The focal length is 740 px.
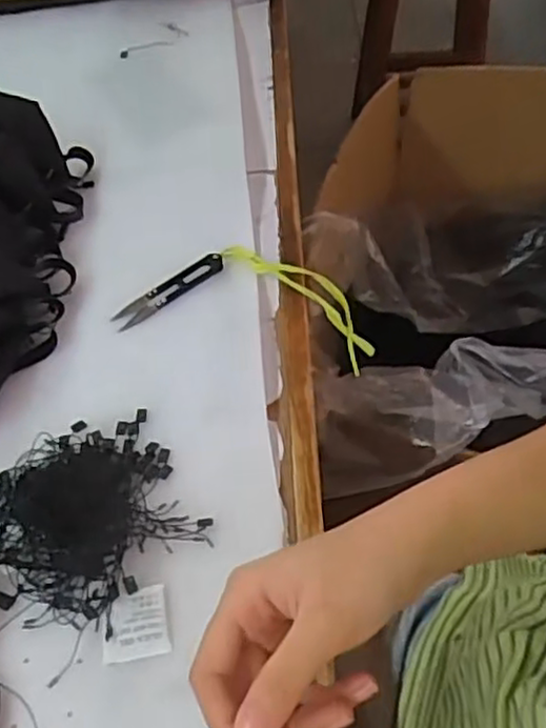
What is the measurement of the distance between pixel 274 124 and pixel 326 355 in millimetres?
262

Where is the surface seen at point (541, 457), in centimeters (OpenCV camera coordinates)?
(12.9, 4.5, 36.8)

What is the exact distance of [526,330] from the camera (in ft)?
3.759

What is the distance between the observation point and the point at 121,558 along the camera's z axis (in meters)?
0.459

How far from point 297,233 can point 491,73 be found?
61.8 cm

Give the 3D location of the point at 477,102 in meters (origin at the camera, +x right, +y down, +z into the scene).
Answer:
(0.303, -0.390, 1.114)

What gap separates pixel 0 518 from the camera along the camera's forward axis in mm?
472

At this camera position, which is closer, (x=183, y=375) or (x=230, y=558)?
(x=230, y=558)

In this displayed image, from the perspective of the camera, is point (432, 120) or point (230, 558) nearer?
point (230, 558)

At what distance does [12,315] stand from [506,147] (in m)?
0.913

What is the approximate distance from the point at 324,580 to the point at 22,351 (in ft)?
1.101

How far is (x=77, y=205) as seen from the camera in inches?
25.88

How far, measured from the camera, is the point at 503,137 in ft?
3.850

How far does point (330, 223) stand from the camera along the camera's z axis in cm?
90.1

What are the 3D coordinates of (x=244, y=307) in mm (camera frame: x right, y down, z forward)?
(-23, -45, 591)

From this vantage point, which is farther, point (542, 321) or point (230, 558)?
point (542, 321)

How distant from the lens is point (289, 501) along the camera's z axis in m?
0.493

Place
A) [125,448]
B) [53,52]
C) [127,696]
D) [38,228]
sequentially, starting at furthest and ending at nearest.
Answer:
[53,52], [38,228], [125,448], [127,696]

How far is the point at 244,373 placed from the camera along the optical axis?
55.7cm

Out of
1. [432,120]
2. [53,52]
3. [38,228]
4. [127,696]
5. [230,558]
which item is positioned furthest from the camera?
[432,120]

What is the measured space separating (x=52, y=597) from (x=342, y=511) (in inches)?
10.71

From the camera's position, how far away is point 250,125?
0.751 meters

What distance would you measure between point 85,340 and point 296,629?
13.02 inches
